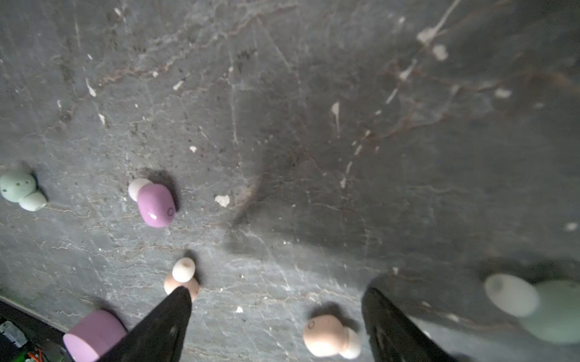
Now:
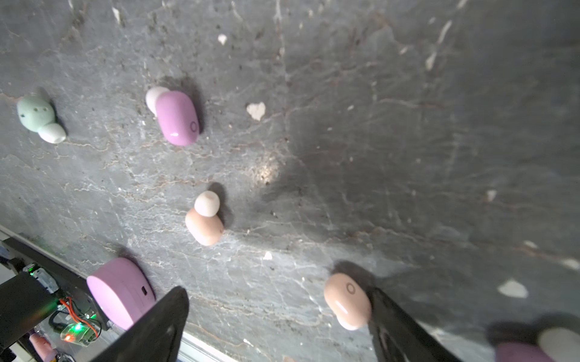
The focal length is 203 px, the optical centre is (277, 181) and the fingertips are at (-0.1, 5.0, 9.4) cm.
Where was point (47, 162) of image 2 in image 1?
[23, 222]
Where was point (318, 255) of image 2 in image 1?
[280, 309]
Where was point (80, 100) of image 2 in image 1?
[63, 175]
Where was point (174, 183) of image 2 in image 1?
[153, 248]
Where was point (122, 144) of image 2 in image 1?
[104, 213]
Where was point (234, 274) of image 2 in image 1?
[211, 324]
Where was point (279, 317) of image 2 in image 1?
[253, 361]
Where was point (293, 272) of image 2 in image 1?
[261, 323]
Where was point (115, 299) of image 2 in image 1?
[92, 354]
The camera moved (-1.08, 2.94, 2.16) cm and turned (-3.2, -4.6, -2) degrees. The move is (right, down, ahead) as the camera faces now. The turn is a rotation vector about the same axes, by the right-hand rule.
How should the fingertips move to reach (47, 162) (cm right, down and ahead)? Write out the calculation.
Match in image 1: (23, 222)
Lens distortion: small, but non-square pixels can throw off triangulation
Estimated depth ~ 16.7 cm
Right of the camera = (x - centre x) * depth / focal length = (47 - 277) * 16.7 / 203 = -18.9 cm
Down from the camera = (y - centre y) * depth / focal length = (162 - 181) * 16.7 / 203 = -1.6 cm
From the fingertips = (right, down, depth) - fingertips = (-18.9, -1.6, 16.7) - (-0.1, 5.0, 9.4) = (-18.8, -6.6, 7.3) cm
Between the fingers? no
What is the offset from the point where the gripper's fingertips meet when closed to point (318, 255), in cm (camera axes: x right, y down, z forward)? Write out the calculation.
Match in image 1: (280, 309)
Lens distortion: small, but non-square pixels can throw off triangulation
Estimated depth ~ 9.9 cm
Right of the camera ~ 2.0 cm
Down from the camera ~ 3.4 cm
From the fingertips = (right, down, depth) - fingertips = (2.0, 3.4, 9.9) - (-0.1, 5.0, 9.4) = (2.1, -1.6, 0.5) cm
Between the fingers? maybe
